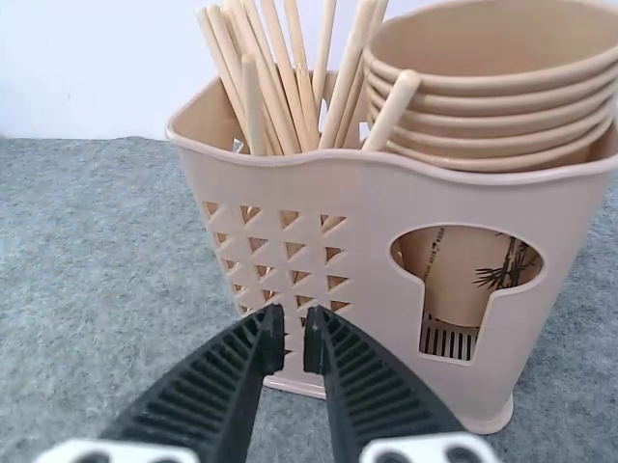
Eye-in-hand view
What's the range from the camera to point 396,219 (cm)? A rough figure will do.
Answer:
Around 15cm.
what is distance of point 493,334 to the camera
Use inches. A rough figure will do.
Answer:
Around 7in.
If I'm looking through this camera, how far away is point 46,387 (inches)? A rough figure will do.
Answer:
Around 10in.
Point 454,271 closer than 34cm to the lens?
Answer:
Yes.
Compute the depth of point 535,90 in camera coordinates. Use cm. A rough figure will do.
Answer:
Around 11cm.
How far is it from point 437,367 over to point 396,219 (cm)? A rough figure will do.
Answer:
Around 9cm.
